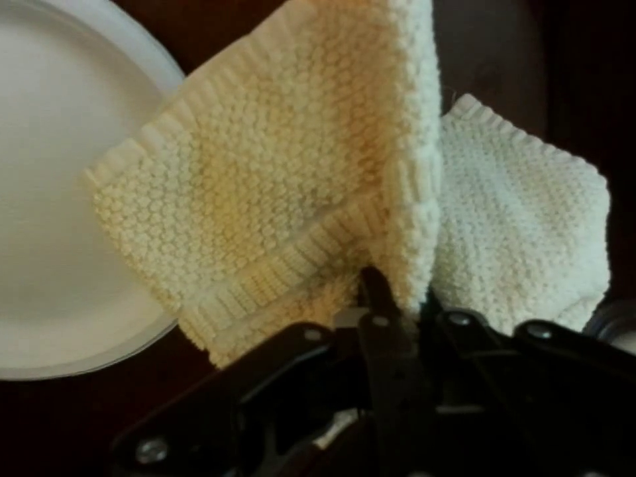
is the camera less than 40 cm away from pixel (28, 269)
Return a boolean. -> true
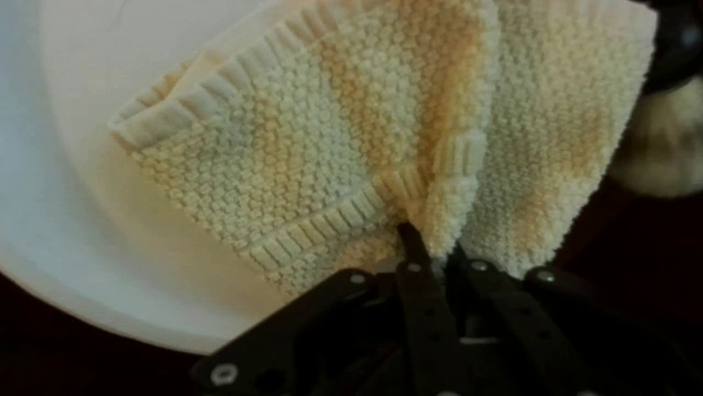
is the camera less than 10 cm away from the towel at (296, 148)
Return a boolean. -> false
